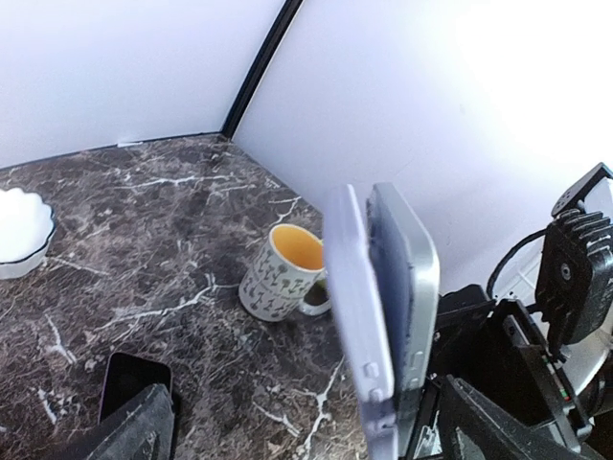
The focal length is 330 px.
Of the mug and the bowl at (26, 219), the fingers are closer to the mug.
